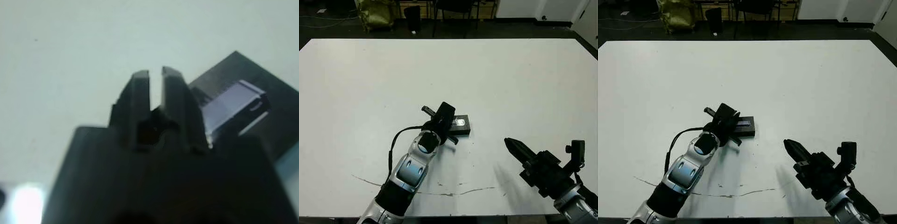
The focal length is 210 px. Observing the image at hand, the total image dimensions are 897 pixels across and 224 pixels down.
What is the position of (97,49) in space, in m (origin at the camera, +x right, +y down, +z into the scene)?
(-0.043, -0.051, 0.172)

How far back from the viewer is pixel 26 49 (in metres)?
0.20

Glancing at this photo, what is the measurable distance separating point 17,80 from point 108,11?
99 millimetres

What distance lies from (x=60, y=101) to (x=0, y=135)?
0.151ft

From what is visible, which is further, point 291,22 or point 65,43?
point 65,43

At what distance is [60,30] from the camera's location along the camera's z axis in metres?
0.20

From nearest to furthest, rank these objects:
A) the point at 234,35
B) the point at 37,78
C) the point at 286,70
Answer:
1. the point at 286,70
2. the point at 234,35
3. the point at 37,78

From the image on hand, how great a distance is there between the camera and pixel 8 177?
0.13 meters

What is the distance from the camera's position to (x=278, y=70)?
121mm

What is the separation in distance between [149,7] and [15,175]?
0.16m

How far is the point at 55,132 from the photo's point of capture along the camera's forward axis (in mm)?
142

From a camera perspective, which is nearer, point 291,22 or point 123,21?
point 291,22

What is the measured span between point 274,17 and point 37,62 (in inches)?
7.46

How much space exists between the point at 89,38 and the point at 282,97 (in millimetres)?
153

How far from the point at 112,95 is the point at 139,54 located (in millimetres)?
39

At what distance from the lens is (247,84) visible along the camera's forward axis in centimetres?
10.1

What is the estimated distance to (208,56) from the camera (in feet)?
0.46

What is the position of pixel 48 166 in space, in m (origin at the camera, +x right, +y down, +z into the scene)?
(-0.059, 0.032, 0.131)

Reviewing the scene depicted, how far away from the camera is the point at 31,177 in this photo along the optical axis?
0.13m

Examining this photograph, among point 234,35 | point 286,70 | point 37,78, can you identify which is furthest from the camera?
point 37,78

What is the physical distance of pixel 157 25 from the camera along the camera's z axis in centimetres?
16.9

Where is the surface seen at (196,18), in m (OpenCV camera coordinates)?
(0.037, -0.073, 0.161)
